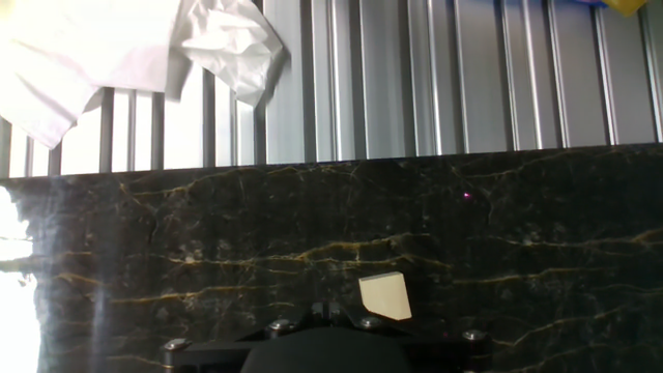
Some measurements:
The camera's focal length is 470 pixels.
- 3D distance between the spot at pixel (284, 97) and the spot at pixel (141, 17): 13.0 cm
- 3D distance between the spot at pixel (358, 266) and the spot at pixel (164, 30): 24.1 cm
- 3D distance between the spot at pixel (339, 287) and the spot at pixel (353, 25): 21.2 cm
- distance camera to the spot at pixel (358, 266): 35.8 cm
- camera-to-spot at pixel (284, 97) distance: 37.8 cm
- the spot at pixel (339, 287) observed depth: 35.6 cm
